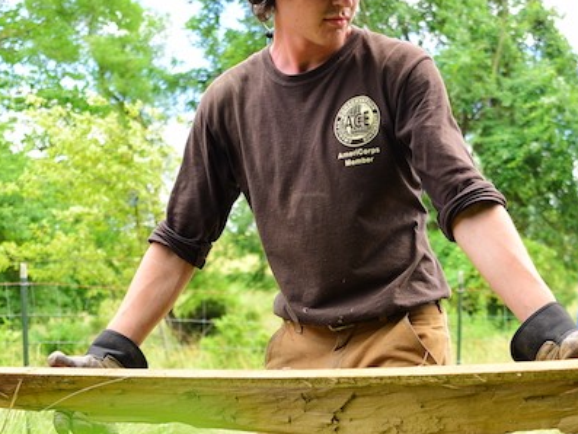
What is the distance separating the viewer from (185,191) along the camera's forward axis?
8.87ft

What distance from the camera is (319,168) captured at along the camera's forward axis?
2.38 m

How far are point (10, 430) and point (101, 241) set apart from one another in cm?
898

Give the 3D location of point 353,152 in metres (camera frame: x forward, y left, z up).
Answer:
(2.35, -0.15, 0.15)

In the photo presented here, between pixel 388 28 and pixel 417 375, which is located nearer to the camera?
pixel 417 375

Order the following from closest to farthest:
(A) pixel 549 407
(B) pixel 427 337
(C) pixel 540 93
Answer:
1. (A) pixel 549 407
2. (B) pixel 427 337
3. (C) pixel 540 93

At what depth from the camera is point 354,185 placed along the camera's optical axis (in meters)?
2.36

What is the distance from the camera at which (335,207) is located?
2362 mm

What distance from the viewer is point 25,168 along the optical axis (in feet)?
49.2

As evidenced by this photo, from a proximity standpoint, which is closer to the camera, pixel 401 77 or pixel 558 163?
pixel 401 77

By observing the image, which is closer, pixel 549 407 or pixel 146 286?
pixel 549 407

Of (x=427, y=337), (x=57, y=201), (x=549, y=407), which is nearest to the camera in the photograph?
(x=549, y=407)

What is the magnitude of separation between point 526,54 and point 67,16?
946 centimetres

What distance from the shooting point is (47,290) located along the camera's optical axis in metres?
15.0

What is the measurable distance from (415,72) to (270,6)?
1.57ft

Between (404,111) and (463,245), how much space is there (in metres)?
0.35

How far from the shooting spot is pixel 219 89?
8.63 feet

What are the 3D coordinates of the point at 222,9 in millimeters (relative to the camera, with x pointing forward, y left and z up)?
(20194, 1265, 4013)

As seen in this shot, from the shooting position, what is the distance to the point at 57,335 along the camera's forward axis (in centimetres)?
1359

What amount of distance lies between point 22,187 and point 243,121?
11.8 meters

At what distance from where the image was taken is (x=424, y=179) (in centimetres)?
227

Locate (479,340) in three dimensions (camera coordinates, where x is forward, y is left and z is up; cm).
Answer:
(1480, -277, -179)

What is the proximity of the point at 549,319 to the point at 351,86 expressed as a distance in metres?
0.77
